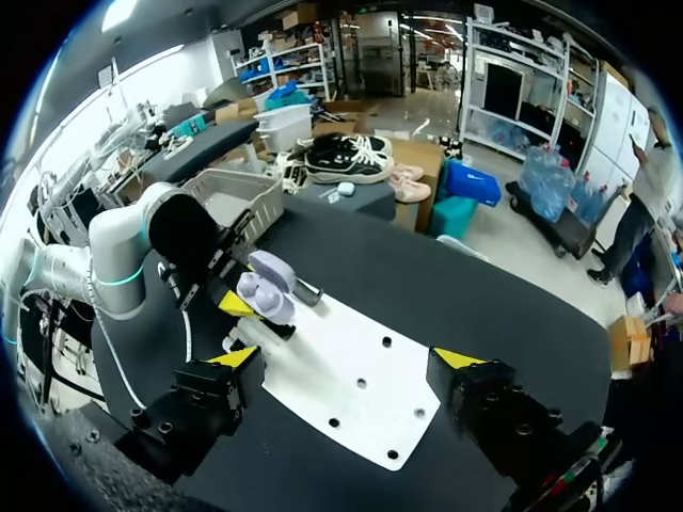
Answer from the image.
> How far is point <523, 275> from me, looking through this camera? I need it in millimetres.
approximately 1137 millimetres
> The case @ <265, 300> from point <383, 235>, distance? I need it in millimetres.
approximately 289 millimetres
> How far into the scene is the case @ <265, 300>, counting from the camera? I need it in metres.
approximately 0.153 metres
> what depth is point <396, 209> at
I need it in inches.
approximately 31.9 inches
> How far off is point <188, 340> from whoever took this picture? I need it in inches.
approximately 11.6 inches
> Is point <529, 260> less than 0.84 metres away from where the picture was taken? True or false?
false
